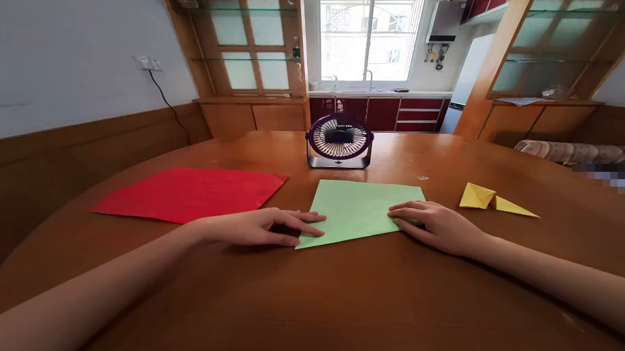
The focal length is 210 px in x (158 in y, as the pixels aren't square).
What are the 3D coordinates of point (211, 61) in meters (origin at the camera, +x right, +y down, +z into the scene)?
(-0.791, -1.206, 1.777)

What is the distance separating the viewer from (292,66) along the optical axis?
66.93 inches

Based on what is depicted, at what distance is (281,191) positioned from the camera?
17.68 inches

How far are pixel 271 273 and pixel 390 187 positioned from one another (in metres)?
0.30

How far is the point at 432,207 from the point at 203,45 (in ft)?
7.28

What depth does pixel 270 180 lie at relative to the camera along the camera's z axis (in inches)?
19.39

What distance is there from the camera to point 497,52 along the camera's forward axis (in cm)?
143.0

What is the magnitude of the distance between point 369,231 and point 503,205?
262mm

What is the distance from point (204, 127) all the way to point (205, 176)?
5.313 feet

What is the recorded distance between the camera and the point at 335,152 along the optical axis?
52.8cm

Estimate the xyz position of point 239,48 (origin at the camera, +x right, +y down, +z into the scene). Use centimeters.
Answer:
(-55.4, -131.6, 171.8)

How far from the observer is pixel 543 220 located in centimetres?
33.1

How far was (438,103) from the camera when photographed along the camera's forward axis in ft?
9.75

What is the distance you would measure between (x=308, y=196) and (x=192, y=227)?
214 mm

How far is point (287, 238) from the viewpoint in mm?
295

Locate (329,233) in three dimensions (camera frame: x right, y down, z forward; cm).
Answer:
(2.8, 11.7, 32.5)

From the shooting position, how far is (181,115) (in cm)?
158.4
